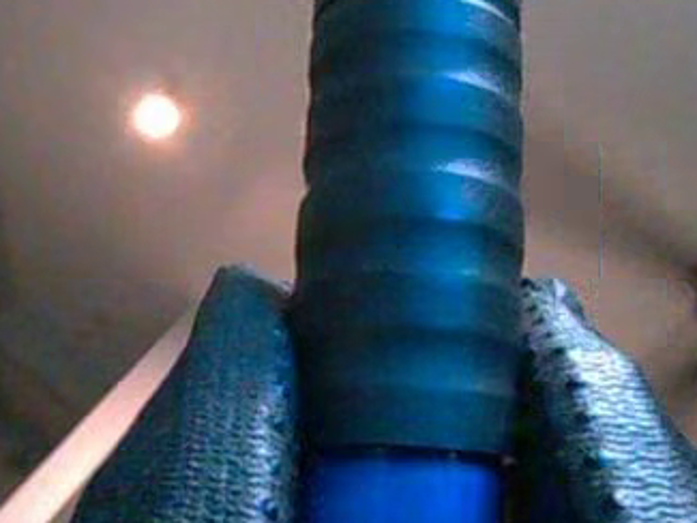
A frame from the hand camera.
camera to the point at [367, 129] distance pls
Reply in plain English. Somewhere near 8.2 centimeters.
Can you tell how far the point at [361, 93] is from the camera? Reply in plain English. 8.3 centimeters, roughly.
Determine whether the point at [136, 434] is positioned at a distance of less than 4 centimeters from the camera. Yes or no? No.
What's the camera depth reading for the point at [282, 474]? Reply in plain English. About 6.6 centimeters.
